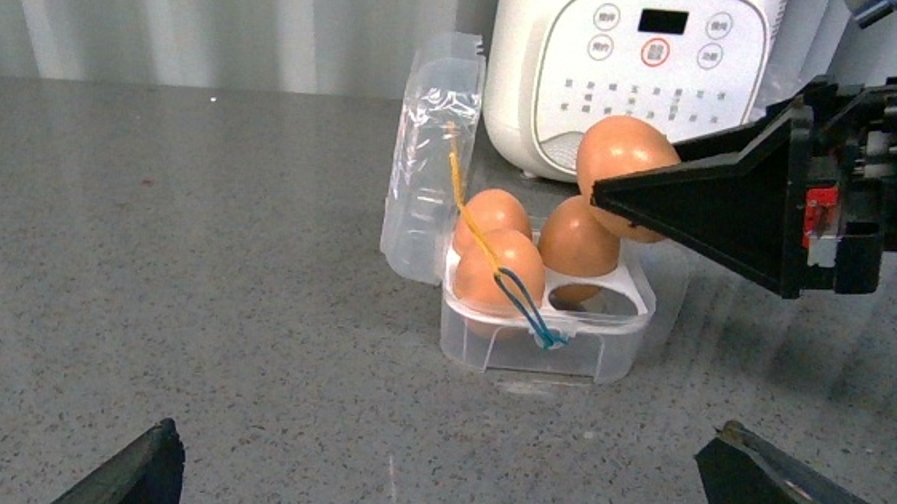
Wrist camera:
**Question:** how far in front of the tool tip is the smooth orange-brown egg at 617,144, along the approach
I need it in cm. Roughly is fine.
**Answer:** 20 centimeters.

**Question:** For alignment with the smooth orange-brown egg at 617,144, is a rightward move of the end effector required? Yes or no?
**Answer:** Yes.

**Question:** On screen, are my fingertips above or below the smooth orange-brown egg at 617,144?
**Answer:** Below.

